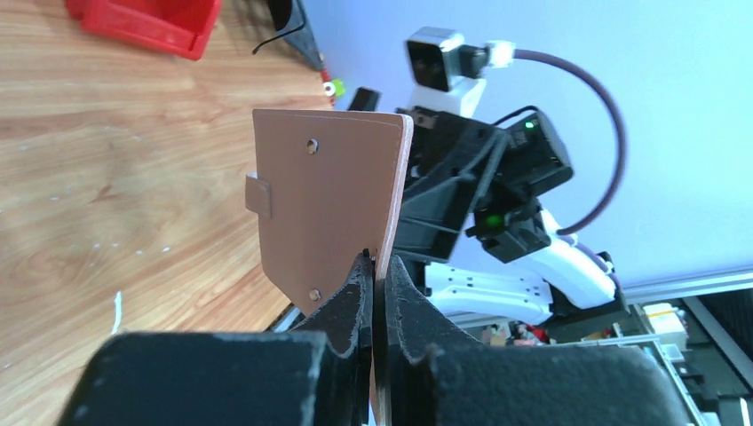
The axial distance from the jaws to the taupe-brown leather at (325, 195) is 3 cm.
The lateral correction needed for the taupe-brown leather at (325, 195) is to the left.
